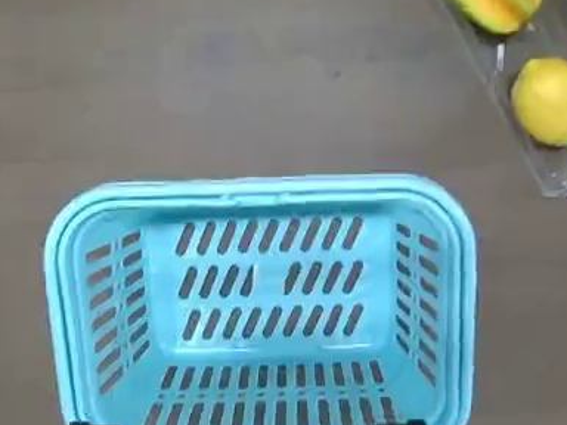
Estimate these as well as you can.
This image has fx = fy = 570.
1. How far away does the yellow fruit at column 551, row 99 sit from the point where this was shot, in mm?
About 520mm from the camera.
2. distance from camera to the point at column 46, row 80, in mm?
589mm from the camera.
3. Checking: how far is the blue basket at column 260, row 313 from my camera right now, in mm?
I'd say 610mm.
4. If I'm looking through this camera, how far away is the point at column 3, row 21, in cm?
That's 58.4cm.
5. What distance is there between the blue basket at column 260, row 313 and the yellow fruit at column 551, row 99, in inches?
Just about 13.8in.
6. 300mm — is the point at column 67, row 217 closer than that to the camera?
No.
